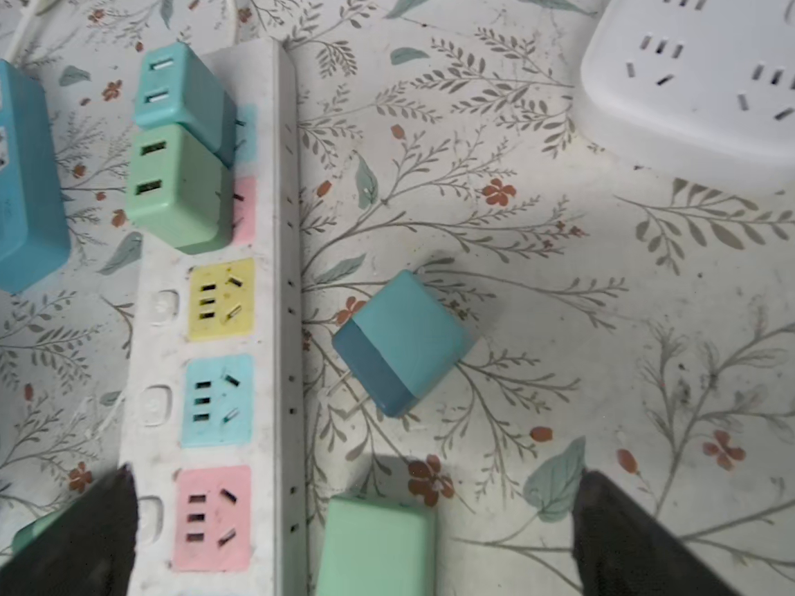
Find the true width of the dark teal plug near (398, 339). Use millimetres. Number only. 45
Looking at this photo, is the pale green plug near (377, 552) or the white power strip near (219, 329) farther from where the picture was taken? white power strip
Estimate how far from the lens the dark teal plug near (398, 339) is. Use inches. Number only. 7.6
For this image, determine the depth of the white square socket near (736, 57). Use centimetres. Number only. 18.9
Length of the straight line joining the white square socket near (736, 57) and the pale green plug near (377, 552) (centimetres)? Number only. 23.0
